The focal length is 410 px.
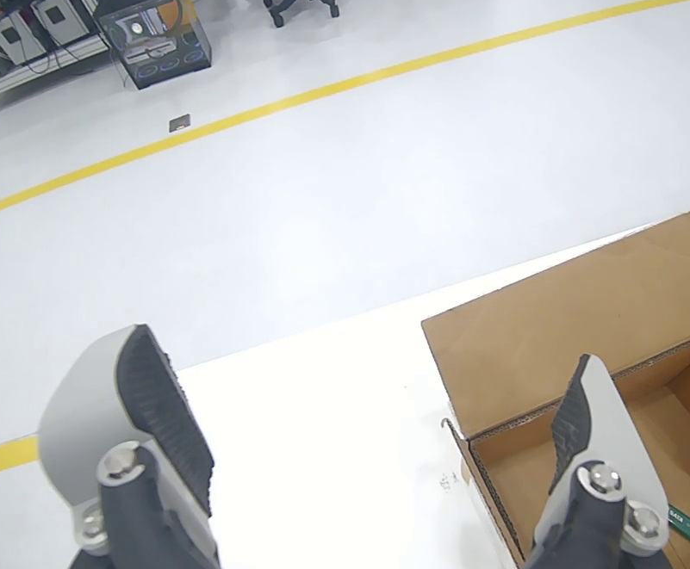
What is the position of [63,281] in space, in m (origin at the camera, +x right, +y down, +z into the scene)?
(-1.191, -0.015, 1.784)

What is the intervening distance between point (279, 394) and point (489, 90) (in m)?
1.913

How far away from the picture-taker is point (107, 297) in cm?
167.6

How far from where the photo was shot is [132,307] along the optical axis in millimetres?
1618

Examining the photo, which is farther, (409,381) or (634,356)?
(409,381)

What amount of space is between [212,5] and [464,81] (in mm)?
2117

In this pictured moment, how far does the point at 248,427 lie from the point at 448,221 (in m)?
1.195

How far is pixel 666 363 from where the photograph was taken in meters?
0.397

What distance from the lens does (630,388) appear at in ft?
1.425

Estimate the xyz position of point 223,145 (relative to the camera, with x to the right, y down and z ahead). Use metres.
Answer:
(-0.586, -0.666, 2.111)

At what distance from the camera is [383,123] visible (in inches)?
78.09

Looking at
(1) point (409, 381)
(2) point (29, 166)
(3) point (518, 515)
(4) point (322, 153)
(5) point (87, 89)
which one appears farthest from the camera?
(5) point (87, 89)

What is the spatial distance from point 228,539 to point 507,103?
79.80 inches

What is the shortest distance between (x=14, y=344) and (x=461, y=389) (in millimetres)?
1912

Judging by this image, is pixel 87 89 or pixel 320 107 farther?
pixel 87 89

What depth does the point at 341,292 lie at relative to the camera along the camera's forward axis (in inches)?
57.76

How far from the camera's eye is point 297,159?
1.944m

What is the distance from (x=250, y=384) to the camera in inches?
24.64

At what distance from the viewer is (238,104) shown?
2.304 metres

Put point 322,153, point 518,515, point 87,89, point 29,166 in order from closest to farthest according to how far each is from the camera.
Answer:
point 518,515 → point 322,153 → point 29,166 → point 87,89

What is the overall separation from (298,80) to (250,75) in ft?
1.060

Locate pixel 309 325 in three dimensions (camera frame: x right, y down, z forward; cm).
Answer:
(-12.0, 14.2, 141.0)
